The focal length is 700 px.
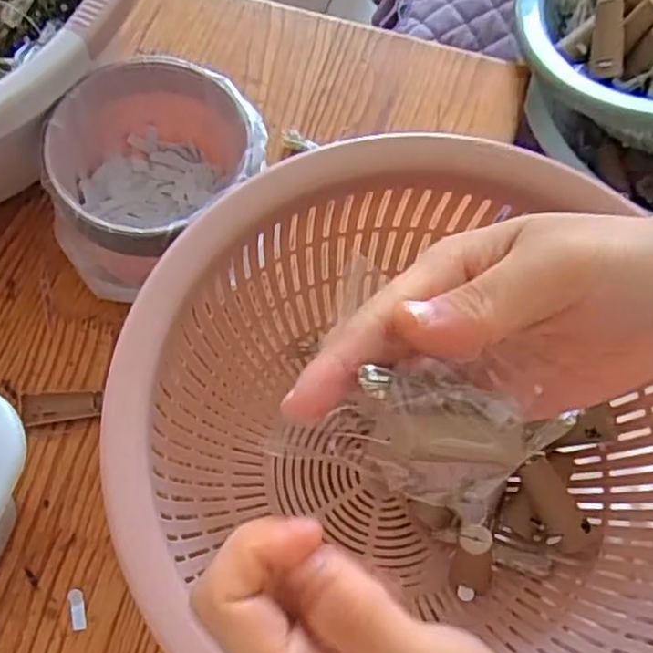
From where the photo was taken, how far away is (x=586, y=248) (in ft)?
0.661

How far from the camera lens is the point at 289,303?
1.301ft

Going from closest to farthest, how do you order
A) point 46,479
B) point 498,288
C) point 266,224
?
point 498,288
point 266,224
point 46,479

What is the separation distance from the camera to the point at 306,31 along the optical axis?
0.530 meters

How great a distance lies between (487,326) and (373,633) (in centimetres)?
8.5

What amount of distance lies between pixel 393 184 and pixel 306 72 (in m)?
0.199

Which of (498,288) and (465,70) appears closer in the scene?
(498,288)

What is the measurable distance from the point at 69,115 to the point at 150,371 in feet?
0.603

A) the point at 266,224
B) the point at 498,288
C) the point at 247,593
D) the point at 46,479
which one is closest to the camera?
the point at 247,593

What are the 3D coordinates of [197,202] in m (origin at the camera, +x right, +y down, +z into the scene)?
(-0.083, -0.078, 0.441)

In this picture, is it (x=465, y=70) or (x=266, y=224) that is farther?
(x=465, y=70)

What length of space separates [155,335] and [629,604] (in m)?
0.256

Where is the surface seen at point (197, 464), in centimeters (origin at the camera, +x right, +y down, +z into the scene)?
(-6.8, 7.2, 35.5)

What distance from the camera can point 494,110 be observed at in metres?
0.522

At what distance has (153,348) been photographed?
301 millimetres

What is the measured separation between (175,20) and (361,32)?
135 mm

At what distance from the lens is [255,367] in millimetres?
395

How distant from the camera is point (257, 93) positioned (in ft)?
1.658

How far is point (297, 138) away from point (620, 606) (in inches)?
13.24

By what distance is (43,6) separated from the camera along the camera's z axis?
399 mm

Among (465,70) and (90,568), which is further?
(465,70)

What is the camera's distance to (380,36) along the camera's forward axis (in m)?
0.533

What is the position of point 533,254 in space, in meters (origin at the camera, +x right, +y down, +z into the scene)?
(0.055, -0.019, 0.202)
